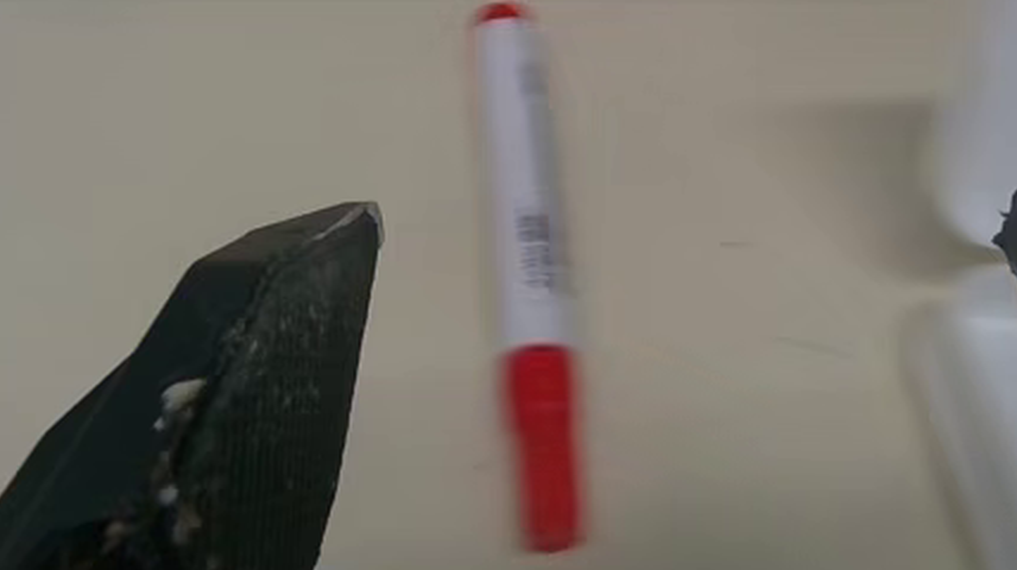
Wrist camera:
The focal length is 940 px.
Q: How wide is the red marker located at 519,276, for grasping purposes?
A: roughly 1.6 cm
